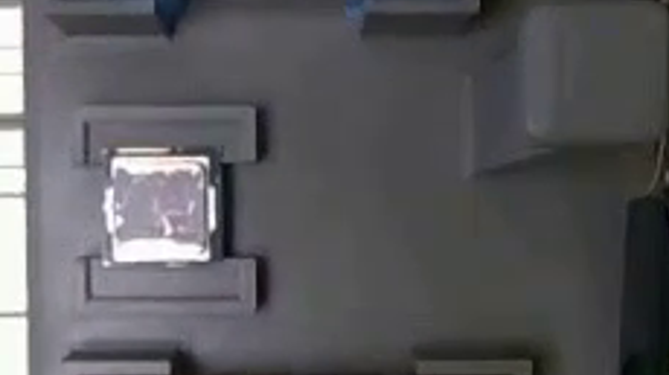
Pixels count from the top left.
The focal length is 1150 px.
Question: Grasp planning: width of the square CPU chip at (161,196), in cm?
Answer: 3.5 cm

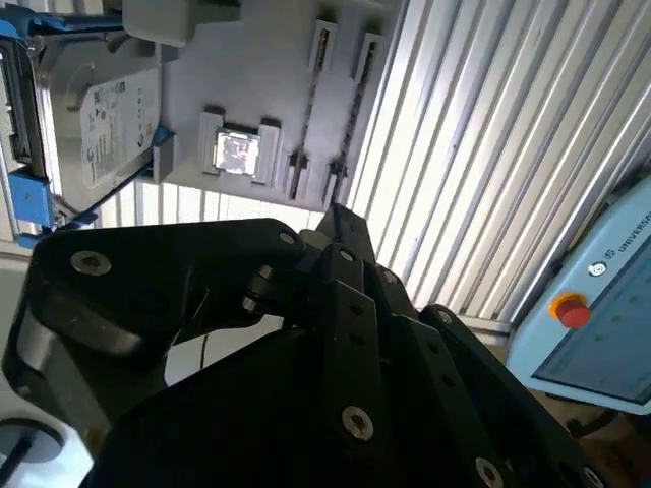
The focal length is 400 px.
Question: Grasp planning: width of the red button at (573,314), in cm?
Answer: 3.0 cm

